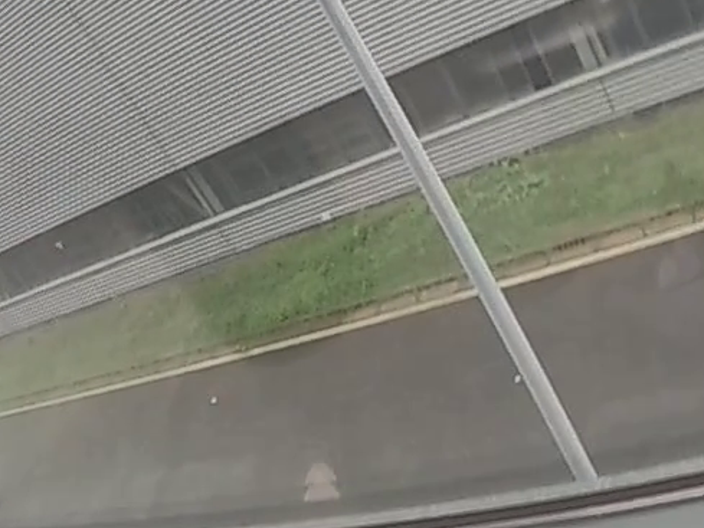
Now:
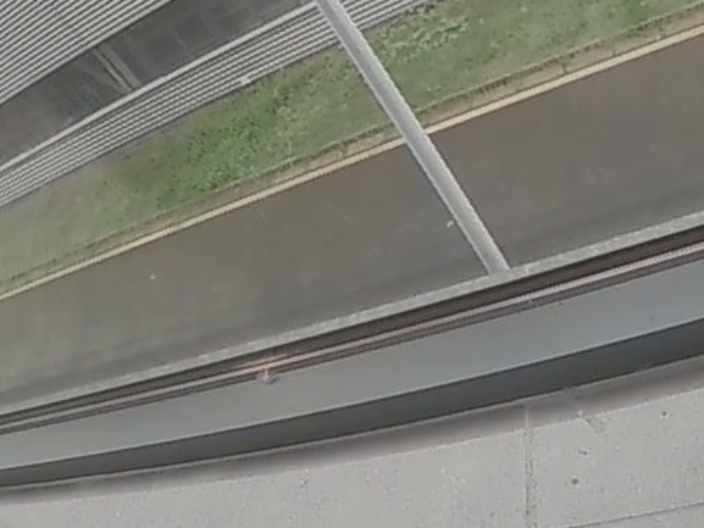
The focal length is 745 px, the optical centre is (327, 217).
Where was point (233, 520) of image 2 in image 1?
out of view
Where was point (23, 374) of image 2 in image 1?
[114, 516]
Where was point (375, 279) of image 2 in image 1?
[458, 479]
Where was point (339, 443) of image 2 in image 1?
out of view
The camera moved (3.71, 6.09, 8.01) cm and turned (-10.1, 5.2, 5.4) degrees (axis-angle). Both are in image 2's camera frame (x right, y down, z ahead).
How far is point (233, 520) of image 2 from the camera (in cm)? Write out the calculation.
Match in image 1: out of view, so can't triangulate
Estimated depth ≈ 68.7 cm
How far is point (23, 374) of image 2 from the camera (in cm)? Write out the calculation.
Match in image 1: (114, 516)
Lens distortion: too large to triangulate
Estimated depth ≈ 84.4 cm
